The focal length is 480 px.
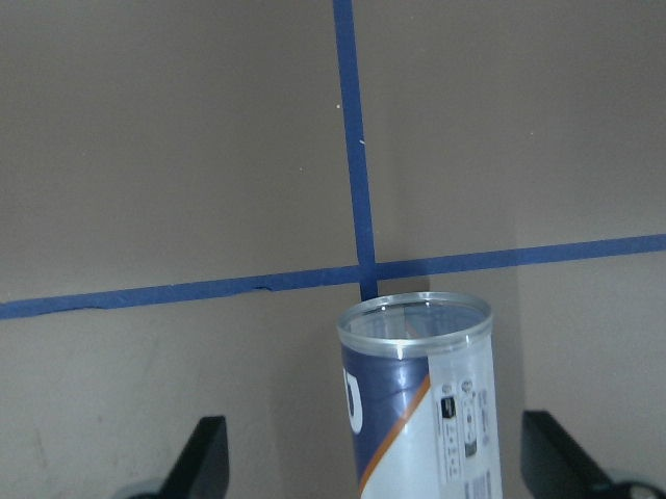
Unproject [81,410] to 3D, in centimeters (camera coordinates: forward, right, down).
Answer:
(26.9, -14.1, 8.9)

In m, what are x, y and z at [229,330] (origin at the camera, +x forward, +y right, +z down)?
(0.270, -0.059, 0.044)

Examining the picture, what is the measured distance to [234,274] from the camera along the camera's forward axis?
26.6cm

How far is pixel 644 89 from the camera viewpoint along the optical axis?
0.884 feet

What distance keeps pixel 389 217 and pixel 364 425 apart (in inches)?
4.34

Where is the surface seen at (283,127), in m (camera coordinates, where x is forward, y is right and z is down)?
(0.257, -0.027, -0.066)

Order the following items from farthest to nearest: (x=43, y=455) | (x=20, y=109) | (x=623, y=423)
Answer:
(x=623, y=423) > (x=43, y=455) > (x=20, y=109)

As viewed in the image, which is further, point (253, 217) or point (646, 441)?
point (646, 441)

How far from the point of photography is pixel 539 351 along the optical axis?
287mm

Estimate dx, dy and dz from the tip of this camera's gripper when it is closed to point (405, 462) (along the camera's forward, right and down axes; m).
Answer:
(0.054, 0.019, 0.036)

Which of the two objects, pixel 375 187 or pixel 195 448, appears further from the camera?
pixel 375 187

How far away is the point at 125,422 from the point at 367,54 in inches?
9.57

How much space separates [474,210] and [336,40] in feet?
0.389

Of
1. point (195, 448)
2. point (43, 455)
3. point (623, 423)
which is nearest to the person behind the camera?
point (195, 448)

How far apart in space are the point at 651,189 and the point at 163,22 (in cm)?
28.4

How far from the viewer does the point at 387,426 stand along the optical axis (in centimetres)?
21.4

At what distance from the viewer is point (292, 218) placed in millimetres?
264

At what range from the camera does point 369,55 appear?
0.837ft

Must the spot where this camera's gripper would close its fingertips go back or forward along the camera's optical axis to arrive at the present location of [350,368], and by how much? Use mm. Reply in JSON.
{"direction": "forward", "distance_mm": 63}

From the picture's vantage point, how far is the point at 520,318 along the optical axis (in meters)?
0.283

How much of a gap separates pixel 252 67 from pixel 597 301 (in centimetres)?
23.7

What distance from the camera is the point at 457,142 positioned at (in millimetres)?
265

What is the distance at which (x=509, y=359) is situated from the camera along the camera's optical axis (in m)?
0.286

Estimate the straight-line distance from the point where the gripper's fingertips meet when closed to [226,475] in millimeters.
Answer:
48

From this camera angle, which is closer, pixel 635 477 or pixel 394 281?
pixel 394 281

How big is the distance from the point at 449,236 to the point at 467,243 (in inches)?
0.46

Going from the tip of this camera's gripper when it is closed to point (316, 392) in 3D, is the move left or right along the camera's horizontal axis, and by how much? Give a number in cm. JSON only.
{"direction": "left", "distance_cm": 2.2}
